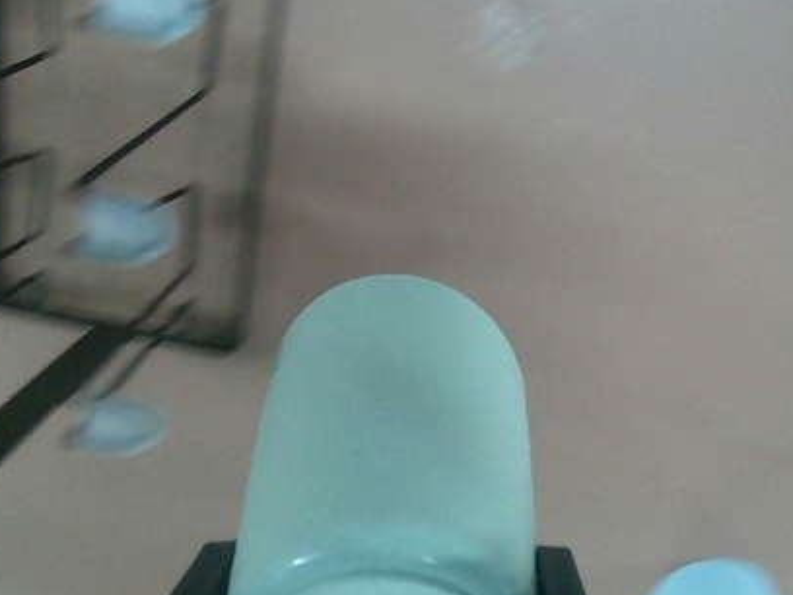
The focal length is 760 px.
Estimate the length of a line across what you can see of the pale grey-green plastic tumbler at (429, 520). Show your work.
Actual size ≈ 5.4 cm
Endpoints: (243, 520), (531, 520)
Apparent size = 531 - 243 = 288 px
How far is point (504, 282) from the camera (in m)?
0.388
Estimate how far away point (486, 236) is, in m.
0.379
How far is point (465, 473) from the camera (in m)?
0.136
